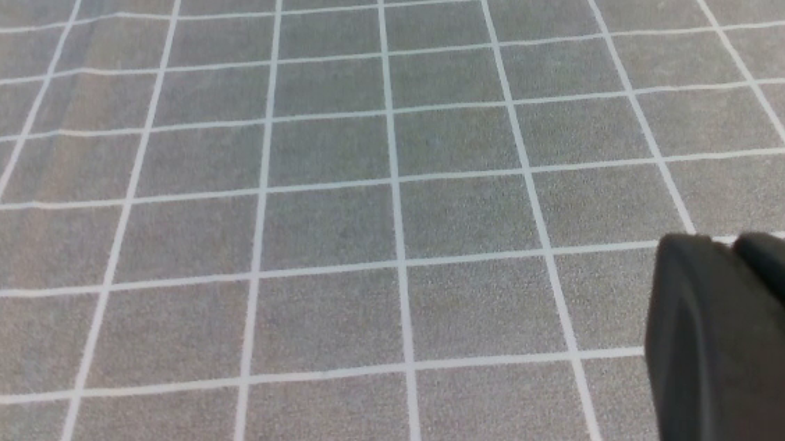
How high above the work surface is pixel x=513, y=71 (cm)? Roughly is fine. 0 centimetres
